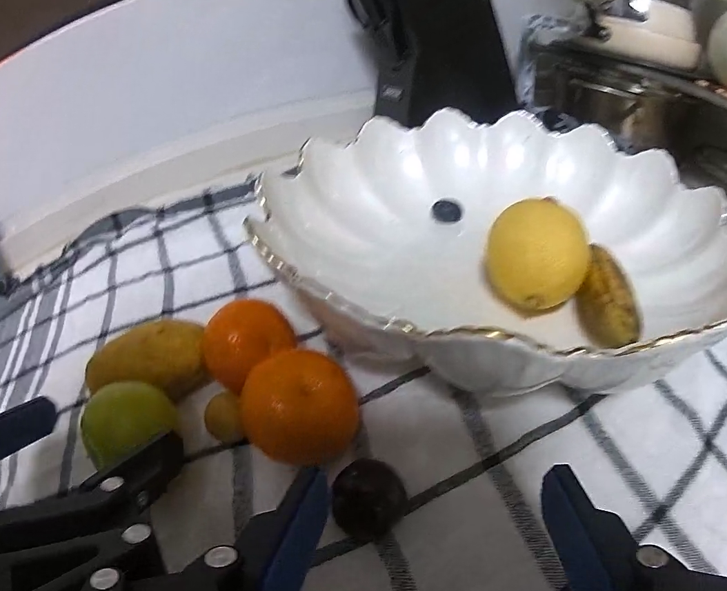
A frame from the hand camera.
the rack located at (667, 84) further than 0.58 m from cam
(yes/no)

No.

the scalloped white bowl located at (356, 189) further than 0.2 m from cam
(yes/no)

Yes.

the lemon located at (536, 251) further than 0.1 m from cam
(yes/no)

Yes.

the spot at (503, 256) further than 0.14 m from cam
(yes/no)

Yes.

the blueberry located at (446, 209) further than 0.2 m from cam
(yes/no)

Yes.

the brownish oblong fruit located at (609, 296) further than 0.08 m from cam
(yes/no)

Yes.

